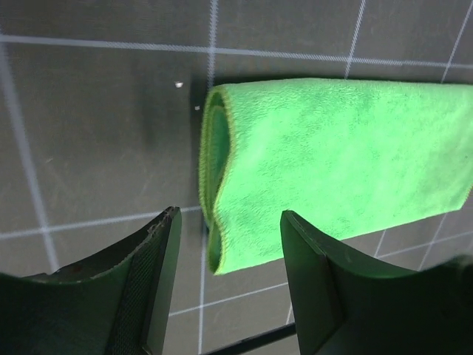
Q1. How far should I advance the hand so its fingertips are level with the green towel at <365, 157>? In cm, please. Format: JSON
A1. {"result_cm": 8.1}

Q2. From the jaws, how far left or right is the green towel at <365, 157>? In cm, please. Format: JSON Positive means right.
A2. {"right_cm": 10.8}

